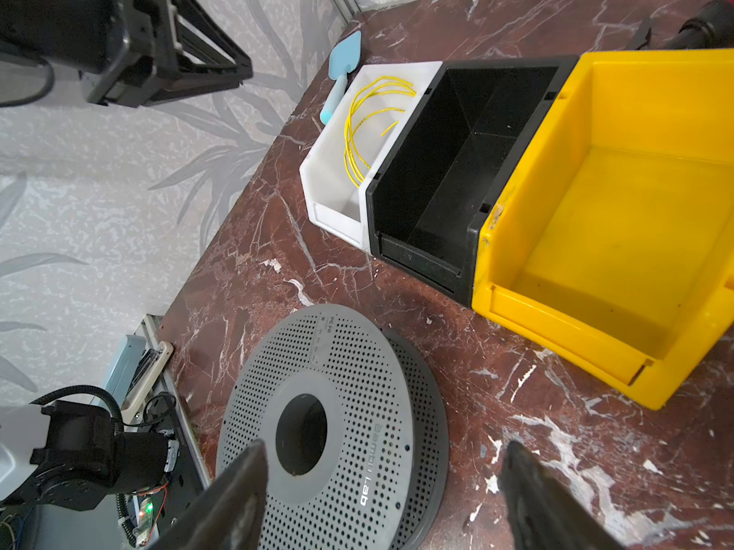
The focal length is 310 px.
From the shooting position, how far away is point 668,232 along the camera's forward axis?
0.21 m

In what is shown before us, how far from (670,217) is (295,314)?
304 millimetres

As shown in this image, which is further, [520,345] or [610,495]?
[520,345]

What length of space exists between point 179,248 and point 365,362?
0.57 meters

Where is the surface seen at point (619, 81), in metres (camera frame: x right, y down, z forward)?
(0.169, -0.121, 0.200)

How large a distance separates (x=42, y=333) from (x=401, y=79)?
706 millimetres

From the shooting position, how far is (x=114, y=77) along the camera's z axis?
0.667 ft

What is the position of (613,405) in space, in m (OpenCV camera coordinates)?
(0.161, 0.080, 0.194)

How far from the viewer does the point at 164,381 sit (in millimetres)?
521

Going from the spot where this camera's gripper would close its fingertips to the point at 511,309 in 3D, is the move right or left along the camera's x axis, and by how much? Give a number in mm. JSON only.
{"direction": "right", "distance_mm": 98}

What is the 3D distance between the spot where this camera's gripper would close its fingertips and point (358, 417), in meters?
0.14

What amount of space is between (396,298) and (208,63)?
24.8 centimetres

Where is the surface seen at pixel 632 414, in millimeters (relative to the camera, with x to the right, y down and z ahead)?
(169, 83, 188)

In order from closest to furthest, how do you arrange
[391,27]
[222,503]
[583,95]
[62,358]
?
[222,503]
[583,95]
[391,27]
[62,358]

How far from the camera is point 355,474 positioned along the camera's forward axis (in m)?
0.21

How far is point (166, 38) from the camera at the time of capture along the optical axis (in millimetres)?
197

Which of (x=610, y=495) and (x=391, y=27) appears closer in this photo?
(x=610, y=495)

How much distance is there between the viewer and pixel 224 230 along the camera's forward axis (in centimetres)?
60.0

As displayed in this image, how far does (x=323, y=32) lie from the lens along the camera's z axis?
2.183 ft

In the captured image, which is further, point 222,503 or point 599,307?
point 599,307

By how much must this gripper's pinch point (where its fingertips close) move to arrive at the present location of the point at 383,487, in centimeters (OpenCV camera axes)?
(0.8, 7.6, 10.2)

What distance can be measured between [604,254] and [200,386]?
50.8 cm

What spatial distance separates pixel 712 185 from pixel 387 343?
245mm

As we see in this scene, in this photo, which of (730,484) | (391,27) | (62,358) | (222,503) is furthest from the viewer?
(62,358)

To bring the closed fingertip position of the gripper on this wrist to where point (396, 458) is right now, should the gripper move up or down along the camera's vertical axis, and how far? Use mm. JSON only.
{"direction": "down", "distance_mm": 58}

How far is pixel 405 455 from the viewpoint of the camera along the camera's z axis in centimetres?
19.3

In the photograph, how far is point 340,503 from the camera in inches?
8.11
